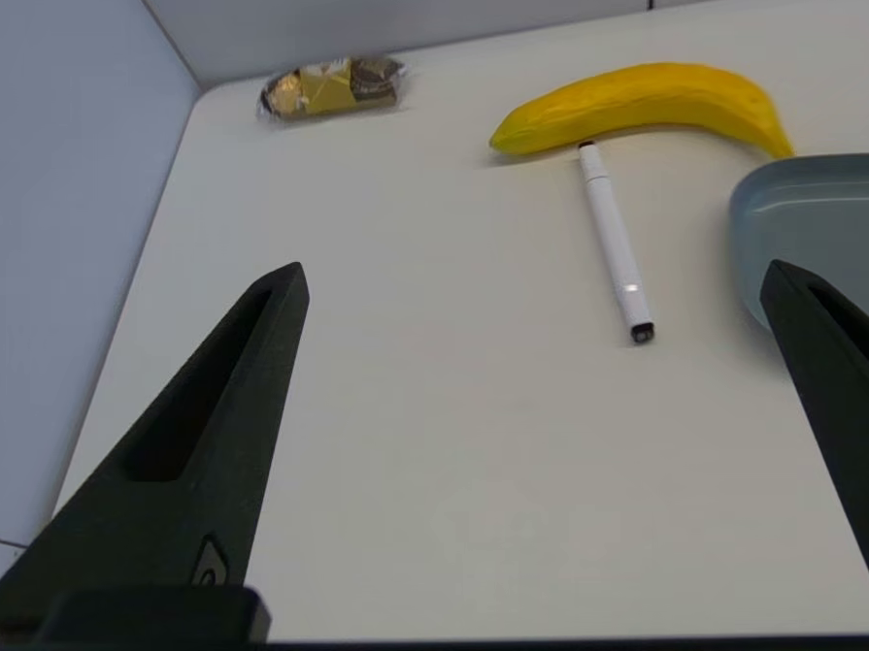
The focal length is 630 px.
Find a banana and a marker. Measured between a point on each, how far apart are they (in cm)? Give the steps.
Banana: at (648, 94), depth ≈ 42.3 cm
Marker: at (614, 237), depth ≈ 39.2 cm
Offset in the image plane ≈ 10.5 cm
Depth offset = 42.3 - 39.2 = 3.1 cm
Straight-line distance = √(offset in the image plane² + depth offset²) = √(10.5² + 3.1²) = 10.9 cm
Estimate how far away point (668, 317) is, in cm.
36.6
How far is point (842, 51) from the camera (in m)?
0.46
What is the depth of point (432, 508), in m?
0.33
